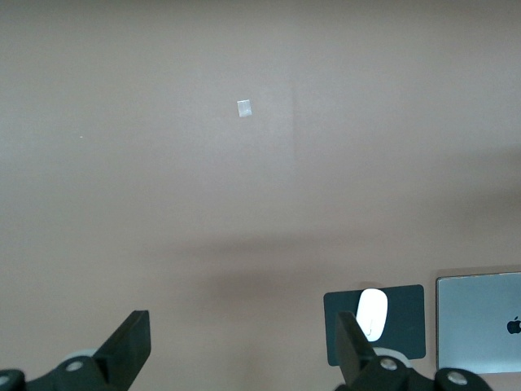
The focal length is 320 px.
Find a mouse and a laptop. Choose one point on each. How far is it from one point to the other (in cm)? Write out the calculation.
Mouse: at (371, 313), depth ≈ 64.2 cm
Laptop: at (478, 307), depth ≈ 64.7 cm
Offset across the image ≈ 22.4 cm
Depth offset = 64.7 - 64.2 = 0.5 cm
Total distance = √(offset across the image² + depth offset²) = √(22.4² + 0.5²) = 22.4 cm
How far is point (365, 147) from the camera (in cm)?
61.3
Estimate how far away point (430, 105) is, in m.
0.603
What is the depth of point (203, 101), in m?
0.603
